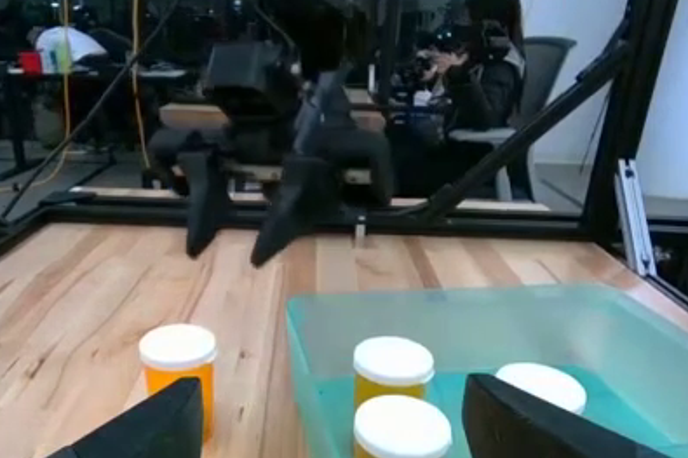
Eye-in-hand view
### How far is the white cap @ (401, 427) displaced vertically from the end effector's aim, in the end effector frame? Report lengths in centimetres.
9.2 centimeters down

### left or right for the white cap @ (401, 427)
right

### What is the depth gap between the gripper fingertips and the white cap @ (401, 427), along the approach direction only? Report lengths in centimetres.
approx. 13.7 centimeters

